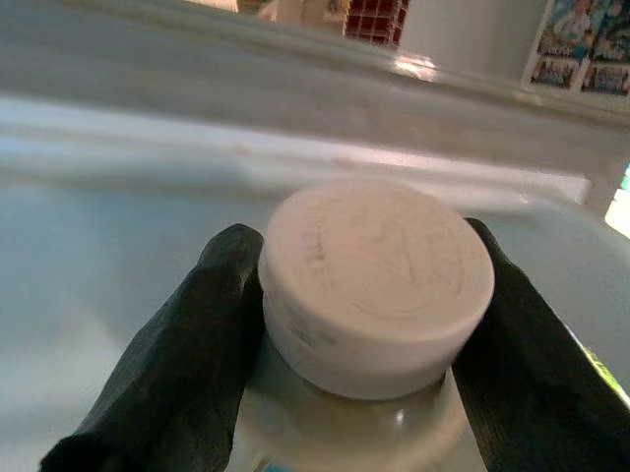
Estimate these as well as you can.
measured distance pixel 255,398 to the white-capped bottle at 379,280 ... 33 millimetres
the white-capped bottle at 379,280 depth ... 60 millimetres
depth to pixel 274,389 ... 70 millimetres
range to pixel 420,216 ... 72 millimetres
pixel 407,218 depth from viewpoint ... 71 millimetres
pixel 187,281 observed depth ... 70 millimetres
pixel 255,398 camera depth ... 72 millimetres
